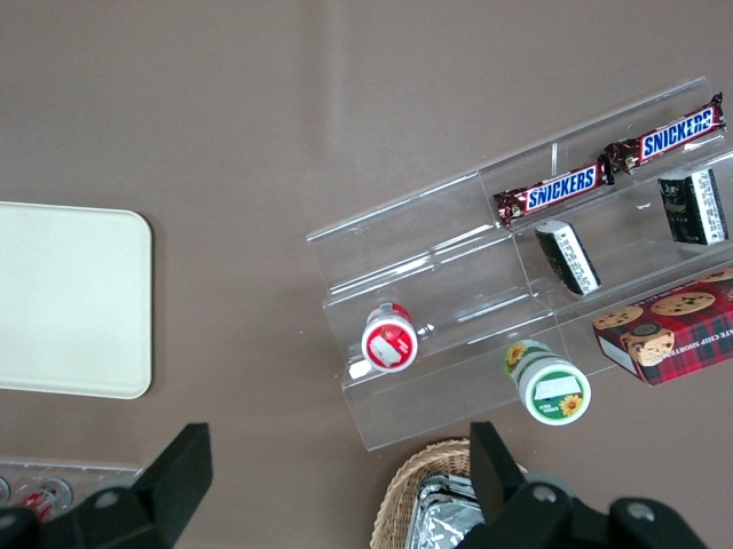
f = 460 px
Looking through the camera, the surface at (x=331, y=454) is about 623 mm away.
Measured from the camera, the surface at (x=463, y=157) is 560 mm away.
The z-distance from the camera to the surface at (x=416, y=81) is 550 mm.
